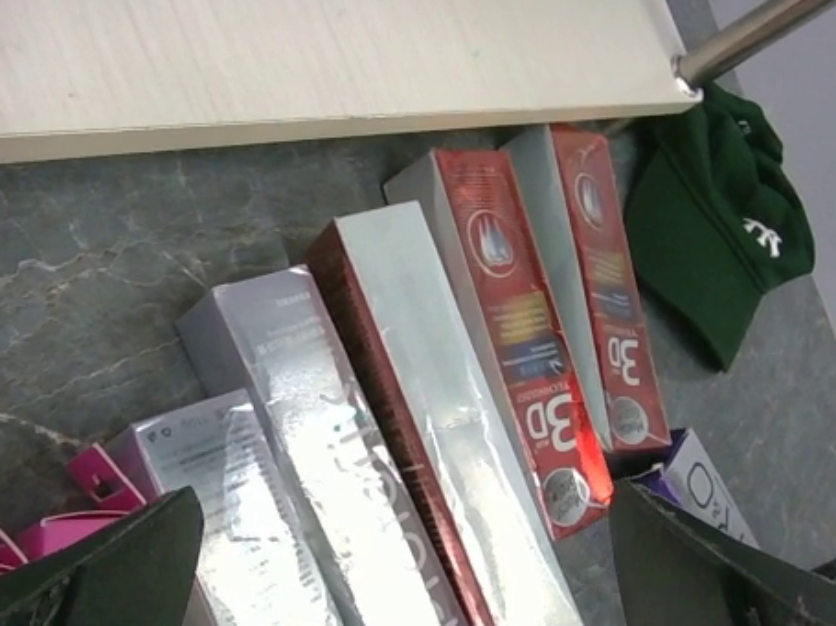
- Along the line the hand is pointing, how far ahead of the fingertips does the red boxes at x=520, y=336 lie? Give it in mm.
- 175 mm.
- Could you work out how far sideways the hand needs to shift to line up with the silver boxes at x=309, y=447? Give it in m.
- 0.035 m left or so.
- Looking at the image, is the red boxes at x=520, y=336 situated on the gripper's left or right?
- Looks like right.
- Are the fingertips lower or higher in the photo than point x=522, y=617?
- The fingertips are higher in the photo.
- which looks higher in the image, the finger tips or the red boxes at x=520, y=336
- In the image, the red boxes at x=520, y=336 appears higher than the finger tips.
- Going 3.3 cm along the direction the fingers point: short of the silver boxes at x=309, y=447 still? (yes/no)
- Yes
